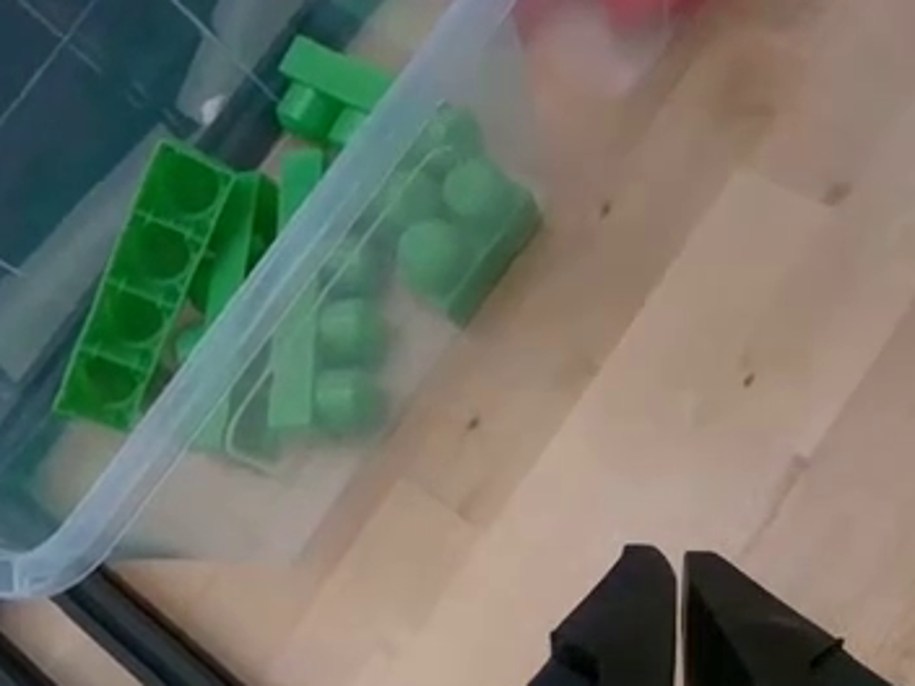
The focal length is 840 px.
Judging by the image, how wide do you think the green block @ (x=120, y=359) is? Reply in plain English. Close to 1.4in.
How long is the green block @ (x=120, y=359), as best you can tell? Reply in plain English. I'd say 5.1in.
